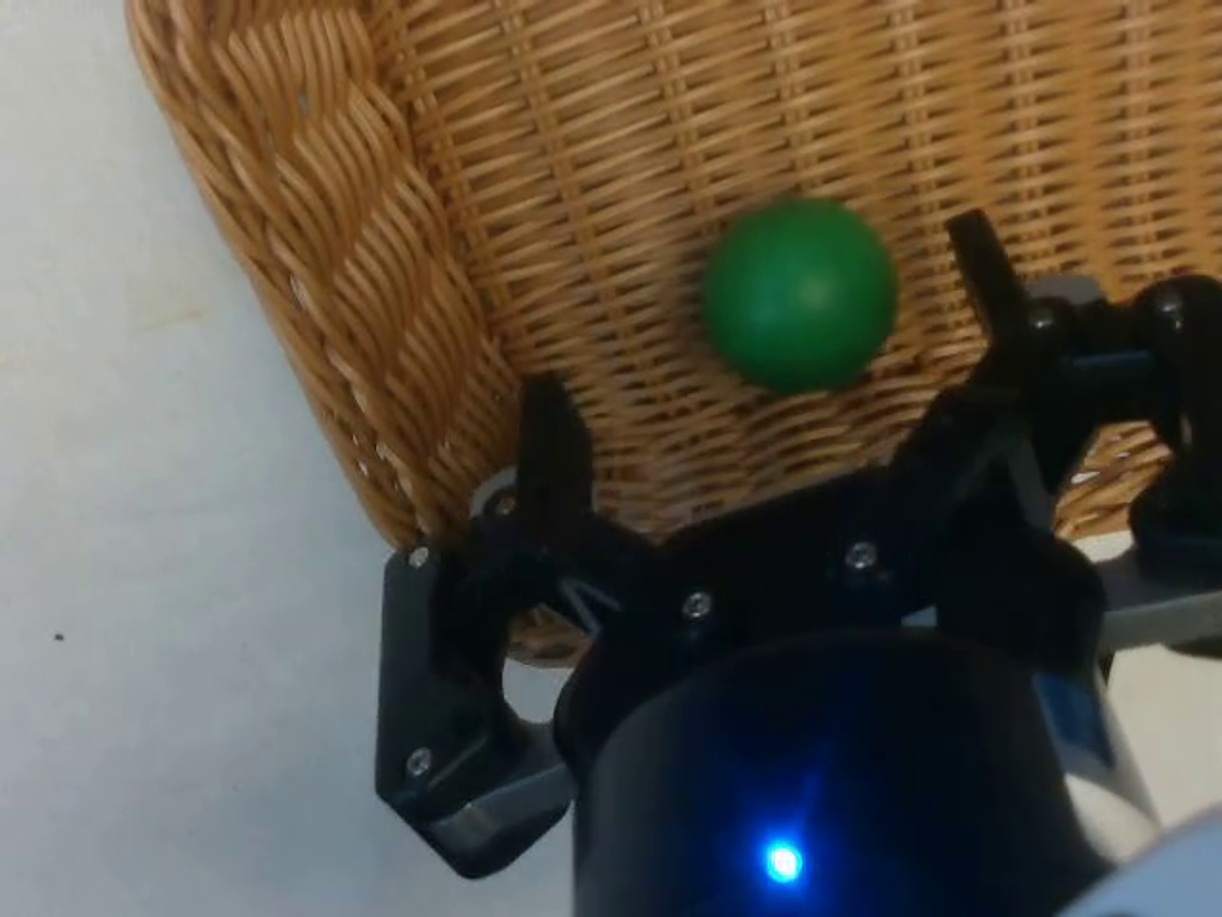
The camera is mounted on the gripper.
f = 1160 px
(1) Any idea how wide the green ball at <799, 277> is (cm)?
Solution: about 4.3 centimeters
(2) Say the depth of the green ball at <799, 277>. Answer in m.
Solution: about 0.250 meters
